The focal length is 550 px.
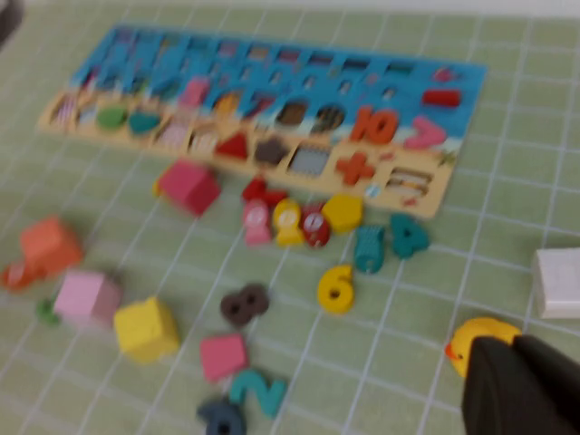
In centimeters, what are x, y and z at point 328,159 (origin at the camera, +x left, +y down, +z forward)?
(-4.3, -6.1, 50.9)

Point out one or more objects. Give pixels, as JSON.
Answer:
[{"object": "yellow duck", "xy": [466, 333]}]

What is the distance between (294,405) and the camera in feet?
1.324

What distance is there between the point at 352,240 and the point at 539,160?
0.172m

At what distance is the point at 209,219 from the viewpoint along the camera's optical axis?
508 mm

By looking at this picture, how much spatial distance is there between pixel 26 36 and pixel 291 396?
1.981ft

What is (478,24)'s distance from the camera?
1.846 ft

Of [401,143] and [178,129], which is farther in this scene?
[178,129]

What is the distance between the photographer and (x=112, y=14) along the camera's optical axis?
711 mm

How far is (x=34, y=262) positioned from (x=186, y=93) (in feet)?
0.781

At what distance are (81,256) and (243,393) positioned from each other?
0.211 m

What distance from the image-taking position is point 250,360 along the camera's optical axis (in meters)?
0.428

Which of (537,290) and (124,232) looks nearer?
(537,290)

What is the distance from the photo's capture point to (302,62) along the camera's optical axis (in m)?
0.585

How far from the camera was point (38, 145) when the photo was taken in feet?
2.011

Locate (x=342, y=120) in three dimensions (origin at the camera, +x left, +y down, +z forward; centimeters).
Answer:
(-5.7, -10.0, 52.9)

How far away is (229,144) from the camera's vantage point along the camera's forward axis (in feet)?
1.766

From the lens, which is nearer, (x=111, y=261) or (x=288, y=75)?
(x=111, y=261)
